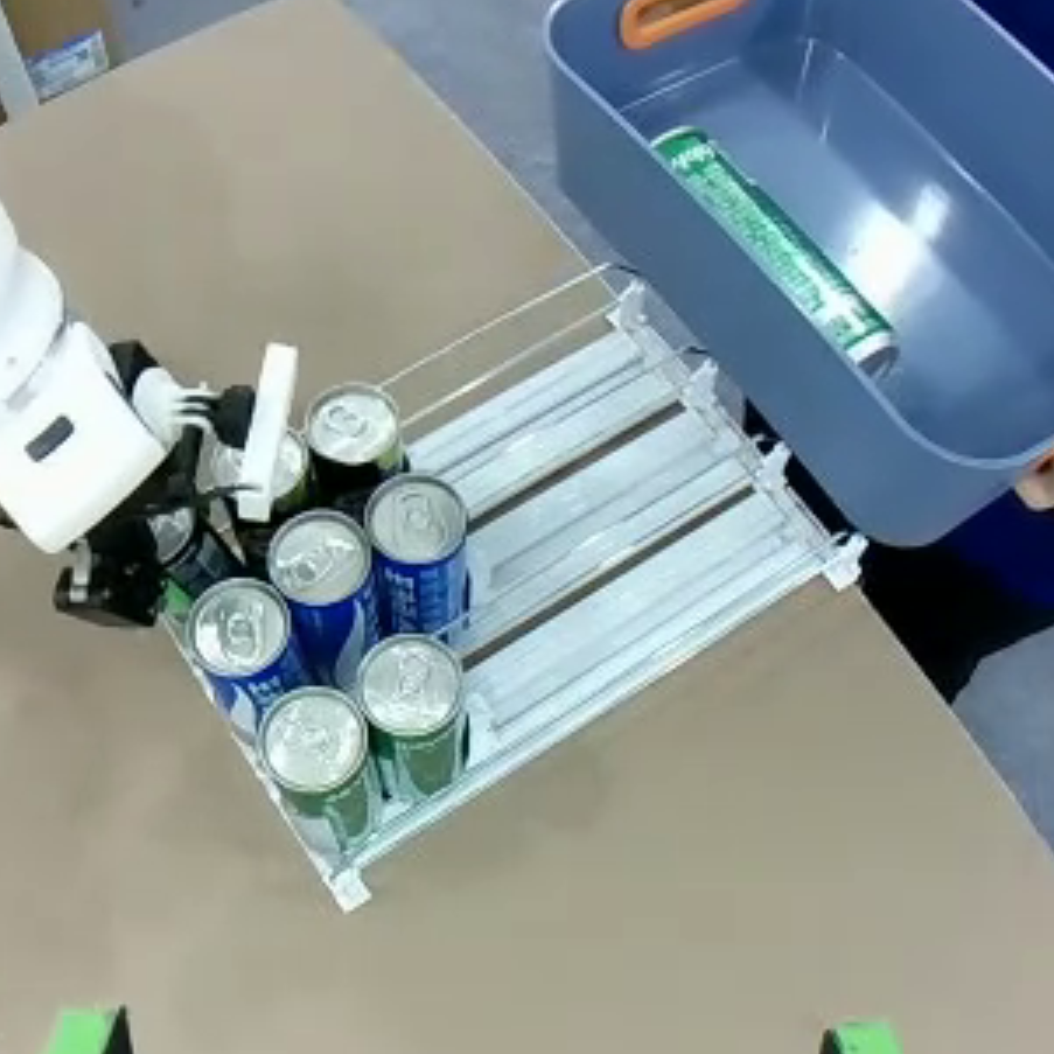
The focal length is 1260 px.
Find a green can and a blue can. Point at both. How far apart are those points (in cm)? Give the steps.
Green can: pixel (309, 733), depth ≈ 58.9 cm
Blue can: pixel (320, 558), depth ≈ 61.8 cm
Offset across the image ≈ 8.5 cm
Depth offset = 61.8 - 58.9 = 2.9 cm
Straight-line distance = √(offset across the image² + depth offset²) = √(8.5² + 2.9²) = 9.0 cm
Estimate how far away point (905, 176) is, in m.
0.602
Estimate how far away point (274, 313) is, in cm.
84.1
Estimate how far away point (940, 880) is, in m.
0.700
